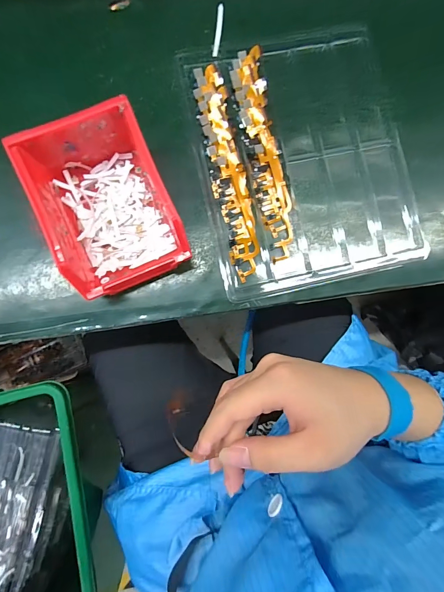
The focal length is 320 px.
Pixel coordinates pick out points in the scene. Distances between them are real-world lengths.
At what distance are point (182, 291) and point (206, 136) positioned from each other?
0.166 metres

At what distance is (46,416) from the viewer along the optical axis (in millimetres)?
524

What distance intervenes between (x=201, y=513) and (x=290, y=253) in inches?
12.30

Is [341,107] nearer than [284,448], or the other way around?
[284,448]

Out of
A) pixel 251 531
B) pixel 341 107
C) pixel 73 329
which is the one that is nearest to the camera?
pixel 251 531

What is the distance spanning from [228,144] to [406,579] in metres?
0.371

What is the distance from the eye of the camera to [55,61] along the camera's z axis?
0.343 m

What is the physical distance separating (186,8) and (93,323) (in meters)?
0.355

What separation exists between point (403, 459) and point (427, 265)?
203 millimetres

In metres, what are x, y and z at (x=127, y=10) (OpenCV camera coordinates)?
(-0.103, -0.314, 0.354)

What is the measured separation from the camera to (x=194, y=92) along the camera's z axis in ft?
1.123

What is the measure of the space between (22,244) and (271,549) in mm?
354

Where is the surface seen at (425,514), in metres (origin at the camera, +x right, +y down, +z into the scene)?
(0.132, 0.141, 0.208)

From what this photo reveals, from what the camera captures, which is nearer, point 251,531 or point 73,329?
point 251,531

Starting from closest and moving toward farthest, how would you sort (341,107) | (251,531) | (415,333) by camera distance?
(251,531), (341,107), (415,333)

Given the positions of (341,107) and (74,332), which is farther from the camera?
(341,107)

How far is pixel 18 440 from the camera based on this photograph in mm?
481

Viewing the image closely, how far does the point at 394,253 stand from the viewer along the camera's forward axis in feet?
1.123

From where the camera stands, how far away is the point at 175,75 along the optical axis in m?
0.349

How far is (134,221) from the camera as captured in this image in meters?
0.326

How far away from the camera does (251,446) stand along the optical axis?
0.663ft

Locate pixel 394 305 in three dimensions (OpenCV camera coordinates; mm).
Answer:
(536, 30, 1001)

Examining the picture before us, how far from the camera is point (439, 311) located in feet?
2.872
